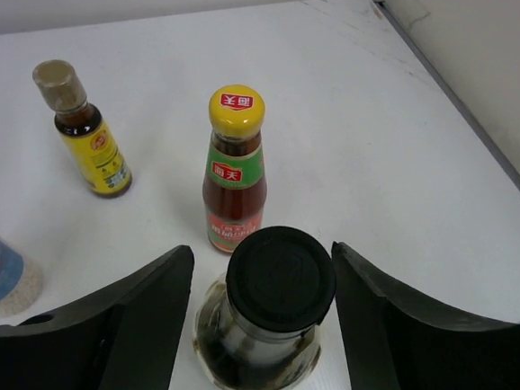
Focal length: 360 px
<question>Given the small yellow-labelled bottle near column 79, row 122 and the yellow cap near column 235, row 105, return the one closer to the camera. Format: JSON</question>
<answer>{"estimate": "yellow cap"}</answer>
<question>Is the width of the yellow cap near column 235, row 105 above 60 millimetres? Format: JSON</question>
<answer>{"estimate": false}</answer>
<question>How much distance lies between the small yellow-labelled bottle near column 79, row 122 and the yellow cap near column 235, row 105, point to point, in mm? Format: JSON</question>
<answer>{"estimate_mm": 152}</answer>
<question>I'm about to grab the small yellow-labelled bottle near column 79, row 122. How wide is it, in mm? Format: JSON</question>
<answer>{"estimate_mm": 35}</answer>
